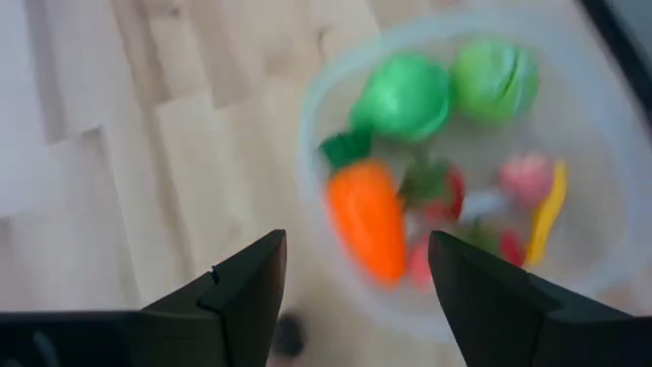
[request] For a 2 inches opening, is the orange carrot narrow enough?
[reply] Yes
[request] wondering how long the orange carrot is
Give it in inches. Roughly is fine.
[reply] 3 inches
